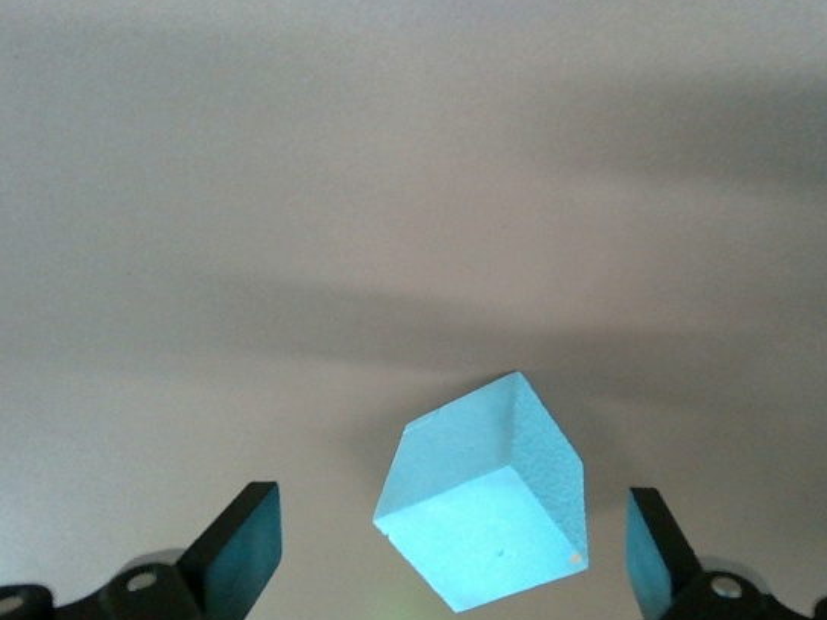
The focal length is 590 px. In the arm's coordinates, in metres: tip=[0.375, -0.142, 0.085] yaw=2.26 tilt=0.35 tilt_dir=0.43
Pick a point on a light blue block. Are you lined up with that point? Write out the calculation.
Light blue block: pixel (484, 494)
Going straight down, the gripper lands at: (486, 348)
Offset right in the image ≈ 0.005 m
Offset up in the image ≈ -0.022 m
Image right, in the arm's axes = (cos(yaw), sin(yaw)) = (cos(2.26), sin(2.26)) = (-0.636, 0.772)
Image up, in the arm's axes = (-sin(yaw), cos(yaw)) = (-0.772, -0.636)
Move = offset right * image right + offset up * image up = 0.005 * (-0.636, 0.772) + (-0.022) * (-0.772, -0.636) = (0.014, 0.018) m
Goal = tip + move = (0.375, -0.142) + (0.014, 0.018) = (0.389, -0.124) m
Length of the move = sqrt(0.014^2 + 0.018^2) = 0.023 m
Lined up (within 0.02 m)? 0.023 >= 0.02, so no
